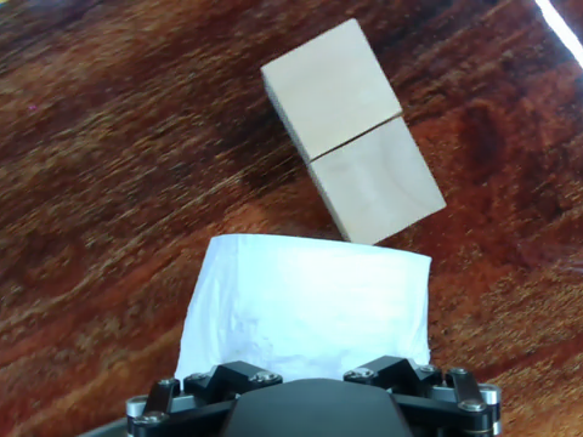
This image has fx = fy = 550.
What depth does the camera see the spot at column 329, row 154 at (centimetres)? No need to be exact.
The spot at column 329, row 154 sits about 31 cm away.
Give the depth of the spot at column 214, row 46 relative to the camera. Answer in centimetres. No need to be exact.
It's about 37 cm away.
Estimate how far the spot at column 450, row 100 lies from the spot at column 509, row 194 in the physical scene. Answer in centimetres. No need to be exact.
Best guess: 8 cm.
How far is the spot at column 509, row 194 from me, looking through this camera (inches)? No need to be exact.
The camera is 15 in from the spot at column 509, row 194.
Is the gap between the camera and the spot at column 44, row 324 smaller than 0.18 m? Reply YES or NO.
NO.
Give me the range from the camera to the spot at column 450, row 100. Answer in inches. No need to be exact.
Its depth is about 14 in.
